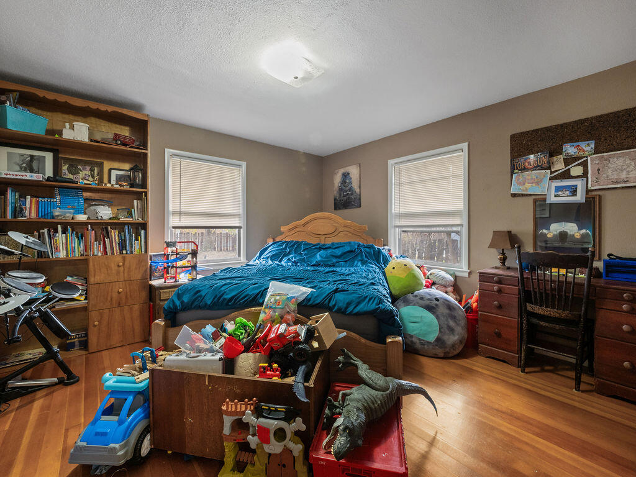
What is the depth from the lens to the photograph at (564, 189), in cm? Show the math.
Edges: (546, 191), (586, 190)
Physical span across the view ≈ 34.8 cm
Apparent span = √((586 − 546)² + (191 − 190)²) = 40 px
Focal length ≈ 260 px
Distance from the camera = focal length × physical span / apparent span = 260 × 34.8 / 40 = 226.2 cm
